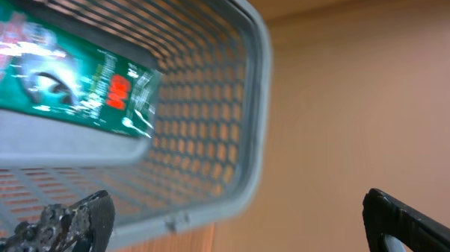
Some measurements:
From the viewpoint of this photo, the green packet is 374 millimetres away.
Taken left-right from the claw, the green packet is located 264 millimetres left.
